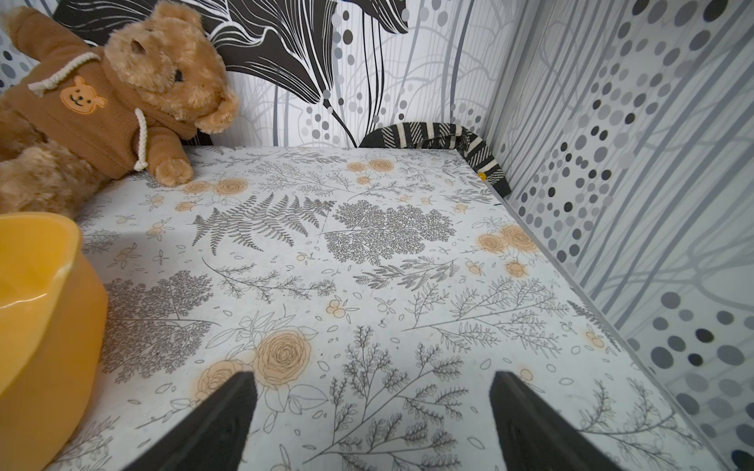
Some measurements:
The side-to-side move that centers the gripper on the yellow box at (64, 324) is 173 millimeters to the left.
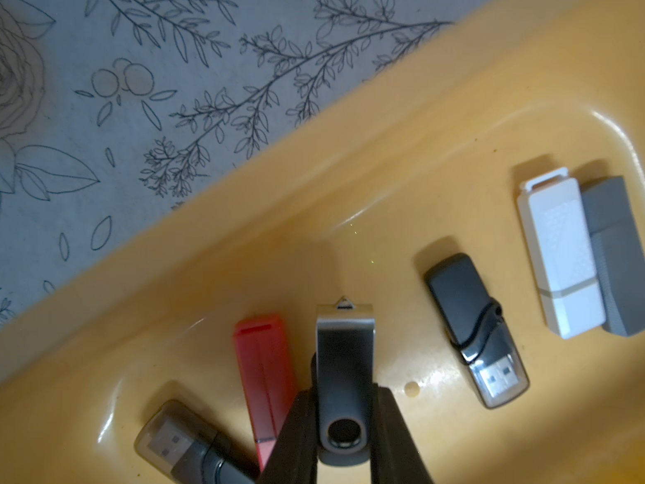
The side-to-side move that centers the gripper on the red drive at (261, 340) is 25 millimeters to the left.
